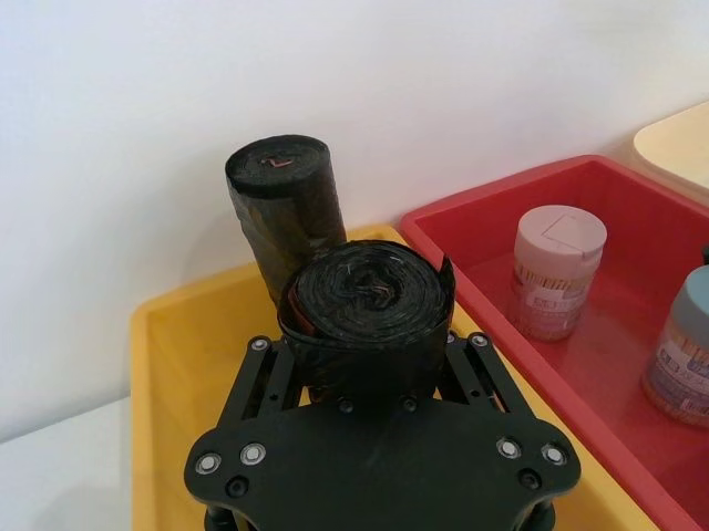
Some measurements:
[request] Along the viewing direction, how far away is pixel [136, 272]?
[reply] 0.273 m
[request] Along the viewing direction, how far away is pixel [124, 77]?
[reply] 0.203 m
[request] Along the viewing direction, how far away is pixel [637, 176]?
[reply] 0.326 m
